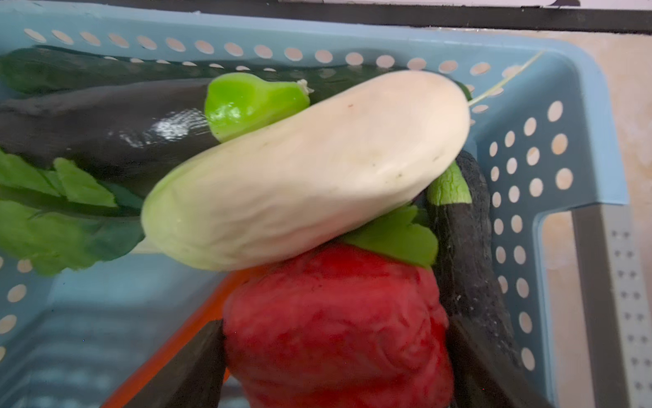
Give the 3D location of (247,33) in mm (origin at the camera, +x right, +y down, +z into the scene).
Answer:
(-37, -76, 127)

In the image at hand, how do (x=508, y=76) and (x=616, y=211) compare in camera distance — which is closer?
(x=616, y=211)

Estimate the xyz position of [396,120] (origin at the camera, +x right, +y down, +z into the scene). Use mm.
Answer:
(23, -25, 87)

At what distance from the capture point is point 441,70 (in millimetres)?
126

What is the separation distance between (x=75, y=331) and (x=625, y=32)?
455 millimetres

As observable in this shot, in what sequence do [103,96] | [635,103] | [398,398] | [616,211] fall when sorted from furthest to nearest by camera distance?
[635,103] → [103,96] → [616,211] → [398,398]

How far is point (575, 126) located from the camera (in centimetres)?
11.0

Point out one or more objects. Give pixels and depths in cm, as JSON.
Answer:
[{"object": "white radish", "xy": [305, 170], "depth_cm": 8.7}, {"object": "blue basket", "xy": [556, 71], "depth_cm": 11.3}, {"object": "red pepper", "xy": [332, 372], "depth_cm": 8.0}]

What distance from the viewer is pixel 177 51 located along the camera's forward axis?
139 mm

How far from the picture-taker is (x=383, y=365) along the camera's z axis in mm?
78

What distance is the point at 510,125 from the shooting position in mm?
143

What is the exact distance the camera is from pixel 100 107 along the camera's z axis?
12.0 cm

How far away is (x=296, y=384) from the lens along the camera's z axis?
0.083 meters

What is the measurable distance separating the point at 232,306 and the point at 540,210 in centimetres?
13.7

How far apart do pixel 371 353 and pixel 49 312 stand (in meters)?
0.209

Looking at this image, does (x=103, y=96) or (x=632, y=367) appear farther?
(x=103, y=96)

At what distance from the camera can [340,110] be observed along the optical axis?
0.299ft
